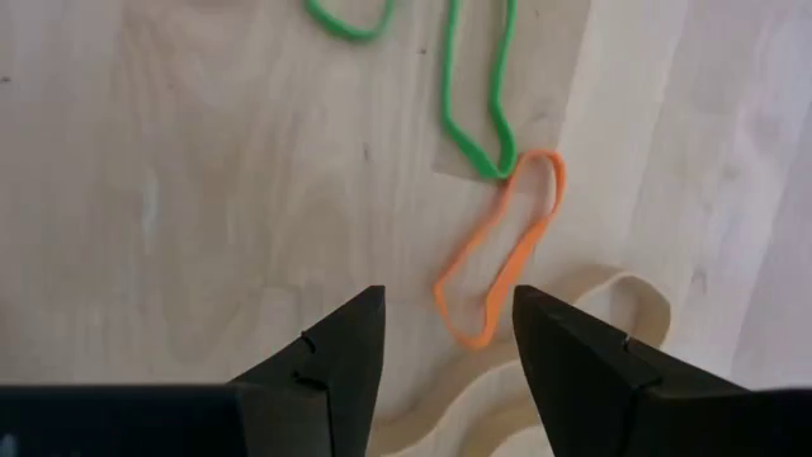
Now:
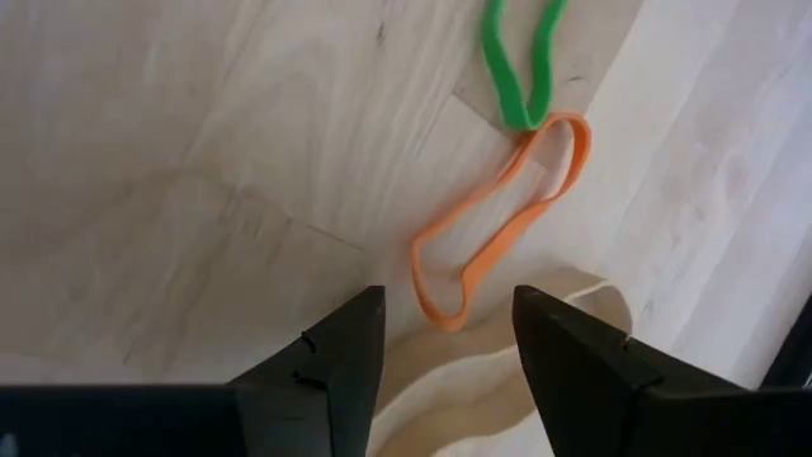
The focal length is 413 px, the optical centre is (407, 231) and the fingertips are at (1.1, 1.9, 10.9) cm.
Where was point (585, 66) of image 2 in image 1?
[544, 106]
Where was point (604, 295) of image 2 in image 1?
[629, 281]
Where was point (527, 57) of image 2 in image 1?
[487, 121]
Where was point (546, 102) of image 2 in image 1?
[511, 152]
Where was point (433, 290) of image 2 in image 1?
[459, 318]
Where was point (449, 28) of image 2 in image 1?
[416, 126]
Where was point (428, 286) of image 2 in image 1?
[454, 316]
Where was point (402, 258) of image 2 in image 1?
[431, 301]
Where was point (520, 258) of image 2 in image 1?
[540, 266]
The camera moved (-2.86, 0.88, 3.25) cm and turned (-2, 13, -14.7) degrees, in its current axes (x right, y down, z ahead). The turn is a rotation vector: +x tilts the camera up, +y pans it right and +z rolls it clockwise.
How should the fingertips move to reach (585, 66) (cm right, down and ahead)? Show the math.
Same point in image 1: (544, 106)
Lens distortion: small
Corrected for the turn = (544, 106) rotated by (2, -13, 14.7) degrees = (475, 123)
Shift in x = 475 - 585 = -110 px
Pixels from centre = 475 - 407 = 68 px
Depth = (focal length * move right - pixels from centre * move ahead) / shift = (413 * (-2.86) - 68 * 3.25) / (-110) = (-1181.18 - 221) / (-110) = -1402.18 / (-110) = 12.7 cm
Right of the camera = (x - centre x) * depth / focal length = (585 - 407) * 12.7 / 413 = 5.5 cm
Down from the camera = (y - centre y) * depth / focal length = (66 - 231) * 12.7 / 413 = -5.1 cm
From the fingertips = (right, down, depth) - fingertips = (5.5, -5.1, 12.7) - (1.1, 1.9, 10.9) = (4.4, -7.0, 1.8) cm
Between the fingers? no
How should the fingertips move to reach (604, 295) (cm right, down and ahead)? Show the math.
Same point in image 1: (629, 281)
Lens distortion: small
Corrected for the turn = (629, 281) rotated by (2, -13, 14.7) degrees = (504, 301)
Shift in x = 504 - 604 = -100 px
Pixels from centre = 504 - 407 = 97 px
Depth = (focal length * move right - pixels from centre * move ahead) / shift = (413 * (-2.86) - 97 * 3.25) / (-100) = (-1181.18 - 315.25) / (-100) = -1496.43 / (-100) = 15.0 cm
Right of the camera = (x - centre x) * depth / focal length = (604 - 407) * 15.0 / 413 = 7.2 cm
Down from the camera = (y - centre y) * depth / focal length = (295 - 231) * 15.0 / 413 = 2.3 cm
From the fingertips = (right, down, depth) - fingertips = (7.2, 2.3, 15.0) - (1.1, 1.9, 10.9) = (6.1, 0.4, 4.1) cm
Between the fingers? no
